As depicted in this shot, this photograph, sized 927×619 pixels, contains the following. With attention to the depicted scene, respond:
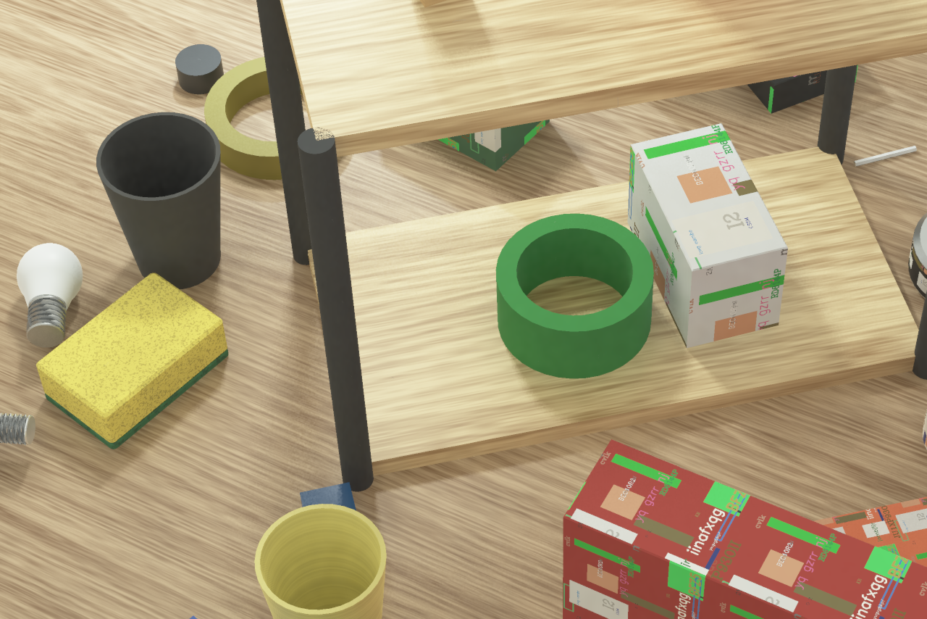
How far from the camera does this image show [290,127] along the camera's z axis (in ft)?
4.480

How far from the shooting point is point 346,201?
150.5 cm

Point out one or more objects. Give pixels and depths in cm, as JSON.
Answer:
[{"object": "cap", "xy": [198, 68], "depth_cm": 157.3}, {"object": "box", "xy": [706, 235], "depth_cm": 134.7}]

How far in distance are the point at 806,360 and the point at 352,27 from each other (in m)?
0.401

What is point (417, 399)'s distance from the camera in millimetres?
1367

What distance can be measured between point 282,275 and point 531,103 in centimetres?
38.1

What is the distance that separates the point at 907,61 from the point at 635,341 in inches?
14.45

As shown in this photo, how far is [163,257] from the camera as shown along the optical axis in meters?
1.424

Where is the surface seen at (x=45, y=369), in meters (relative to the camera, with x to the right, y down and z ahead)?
(-0.272, 0.039, 1.367)

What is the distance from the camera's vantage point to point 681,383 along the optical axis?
1.368 m

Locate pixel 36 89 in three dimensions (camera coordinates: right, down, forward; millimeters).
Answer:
(-324, -167, 1593)

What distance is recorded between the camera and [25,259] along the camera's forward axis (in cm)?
142.5

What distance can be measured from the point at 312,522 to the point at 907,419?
40.7 cm

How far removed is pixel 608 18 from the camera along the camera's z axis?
116.9 centimetres

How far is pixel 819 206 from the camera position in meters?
1.465

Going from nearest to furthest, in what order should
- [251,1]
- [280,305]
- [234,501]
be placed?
[234,501]
[280,305]
[251,1]

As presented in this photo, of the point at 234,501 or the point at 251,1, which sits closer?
the point at 234,501

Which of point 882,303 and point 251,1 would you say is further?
point 251,1
